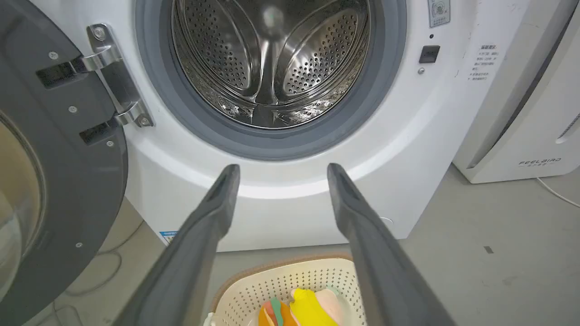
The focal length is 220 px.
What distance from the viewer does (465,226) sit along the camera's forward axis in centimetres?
61.1

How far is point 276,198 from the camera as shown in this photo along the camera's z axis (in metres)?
0.433

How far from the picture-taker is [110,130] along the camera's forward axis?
283 millimetres

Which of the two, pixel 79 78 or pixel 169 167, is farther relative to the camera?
pixel 169 167

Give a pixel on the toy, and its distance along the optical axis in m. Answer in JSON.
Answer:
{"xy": [308, 307], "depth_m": 0.421}

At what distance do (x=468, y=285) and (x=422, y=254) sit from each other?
0.110 meters

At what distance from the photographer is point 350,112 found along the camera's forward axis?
0.355 m

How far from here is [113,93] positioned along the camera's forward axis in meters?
0.300

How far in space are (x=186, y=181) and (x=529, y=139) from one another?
2.823 feet

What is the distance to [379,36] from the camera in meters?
0.286

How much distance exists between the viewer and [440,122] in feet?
1.093

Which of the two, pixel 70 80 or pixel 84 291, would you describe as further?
pixel 84 291

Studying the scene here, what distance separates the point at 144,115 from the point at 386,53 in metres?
0.351

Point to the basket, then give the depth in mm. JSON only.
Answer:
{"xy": [254, 294], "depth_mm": 446}

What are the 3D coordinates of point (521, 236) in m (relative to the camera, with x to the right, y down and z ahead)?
(0.642, 0.215, 0.571)

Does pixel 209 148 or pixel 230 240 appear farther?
pixel 230 240

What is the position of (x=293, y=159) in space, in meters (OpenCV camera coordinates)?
(0.011, 0.003, 0.398)

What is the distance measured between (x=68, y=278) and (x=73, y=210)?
116 mm

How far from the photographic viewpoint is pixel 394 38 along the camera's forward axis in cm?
27.2
